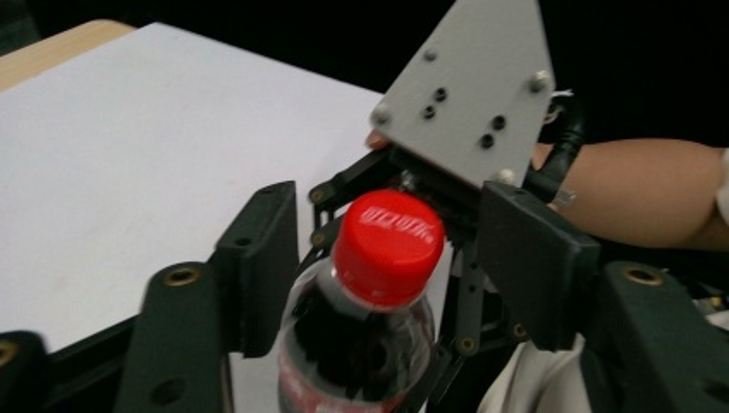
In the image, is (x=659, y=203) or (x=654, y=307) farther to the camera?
(x=659, y=203)

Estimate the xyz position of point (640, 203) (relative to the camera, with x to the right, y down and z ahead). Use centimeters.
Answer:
(23.3, -0.2, 31.3)

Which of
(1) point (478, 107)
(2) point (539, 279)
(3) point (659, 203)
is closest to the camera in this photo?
(2) point (539, 279)

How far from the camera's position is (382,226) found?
10.4 centimetres

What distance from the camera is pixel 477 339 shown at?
16.2cm

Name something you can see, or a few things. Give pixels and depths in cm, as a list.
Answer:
- red cap [389, 246]: 10.0 cm

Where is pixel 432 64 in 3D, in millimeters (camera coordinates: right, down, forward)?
(24, -50, 132)

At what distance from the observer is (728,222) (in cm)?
31.5

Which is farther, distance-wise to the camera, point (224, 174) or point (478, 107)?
point (224, 174)

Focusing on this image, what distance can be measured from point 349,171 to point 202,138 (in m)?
0.268

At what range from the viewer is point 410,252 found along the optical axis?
0.100m

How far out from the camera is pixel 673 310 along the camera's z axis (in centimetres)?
6.0

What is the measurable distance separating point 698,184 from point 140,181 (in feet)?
1.612

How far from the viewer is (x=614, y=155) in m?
0.317

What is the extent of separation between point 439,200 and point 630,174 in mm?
234

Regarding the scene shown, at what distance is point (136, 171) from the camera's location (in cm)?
35.1

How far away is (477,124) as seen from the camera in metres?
0.131

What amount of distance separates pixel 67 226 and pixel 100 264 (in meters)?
0.049
